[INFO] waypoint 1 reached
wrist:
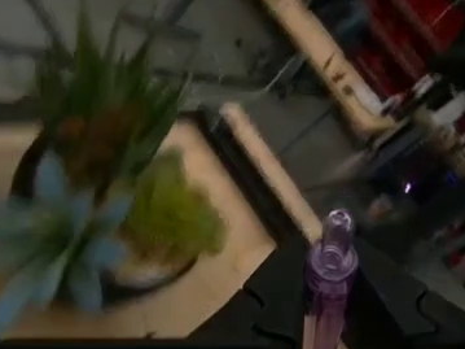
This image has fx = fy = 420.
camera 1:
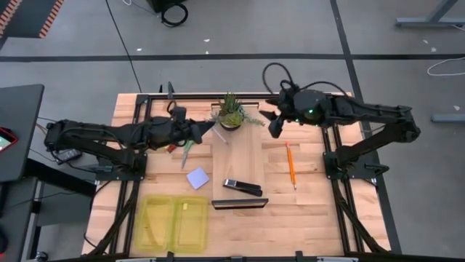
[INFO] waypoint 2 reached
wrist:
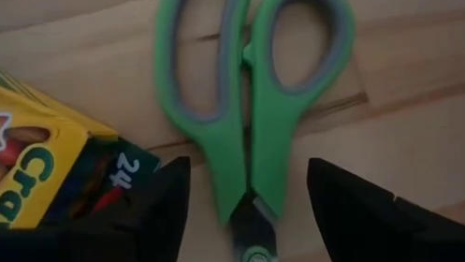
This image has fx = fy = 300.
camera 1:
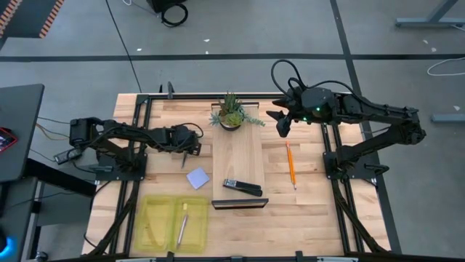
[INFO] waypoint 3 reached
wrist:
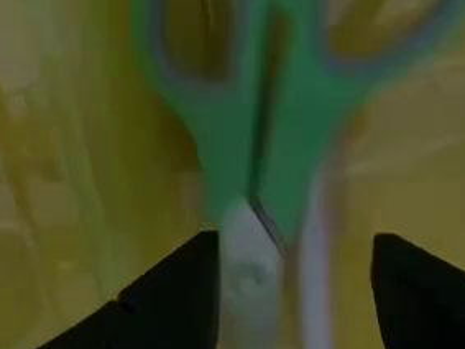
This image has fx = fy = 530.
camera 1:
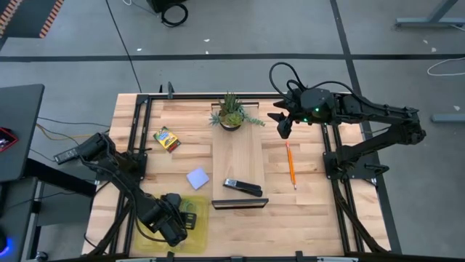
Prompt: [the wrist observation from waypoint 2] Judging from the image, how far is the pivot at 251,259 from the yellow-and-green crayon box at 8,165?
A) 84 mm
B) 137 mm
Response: A

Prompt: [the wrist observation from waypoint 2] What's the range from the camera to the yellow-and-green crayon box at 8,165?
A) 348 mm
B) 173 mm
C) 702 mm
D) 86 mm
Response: D

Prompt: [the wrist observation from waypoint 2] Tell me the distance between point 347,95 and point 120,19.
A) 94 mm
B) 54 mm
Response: A

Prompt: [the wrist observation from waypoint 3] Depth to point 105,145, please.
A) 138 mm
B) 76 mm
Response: A

